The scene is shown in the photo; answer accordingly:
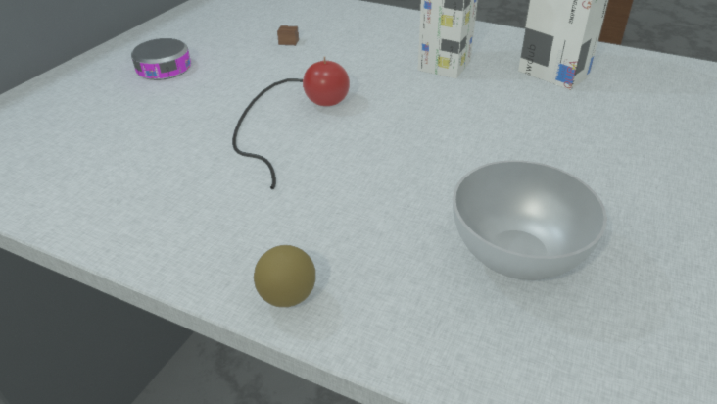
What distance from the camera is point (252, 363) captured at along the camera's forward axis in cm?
142.1

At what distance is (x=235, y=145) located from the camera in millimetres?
732

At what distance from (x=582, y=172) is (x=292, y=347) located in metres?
0.41

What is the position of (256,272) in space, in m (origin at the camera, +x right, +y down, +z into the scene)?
(-0.091, 0.062, 0.511)

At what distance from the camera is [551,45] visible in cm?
82.3

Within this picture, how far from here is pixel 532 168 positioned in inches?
23.35

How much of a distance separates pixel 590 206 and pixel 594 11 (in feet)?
1.18

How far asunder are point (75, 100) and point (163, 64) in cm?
13.3

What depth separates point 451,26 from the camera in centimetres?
82.3

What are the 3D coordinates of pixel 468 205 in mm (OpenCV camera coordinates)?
(116, 4, 589)

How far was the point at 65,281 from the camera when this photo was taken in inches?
42.04

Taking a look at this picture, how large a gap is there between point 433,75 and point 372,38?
0.17 m

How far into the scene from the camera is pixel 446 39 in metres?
0.84

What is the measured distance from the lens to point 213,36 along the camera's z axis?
3.296 ft

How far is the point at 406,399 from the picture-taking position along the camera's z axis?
45.8 cm

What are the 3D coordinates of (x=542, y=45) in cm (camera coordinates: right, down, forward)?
(27.6, -23.5, 83.4)
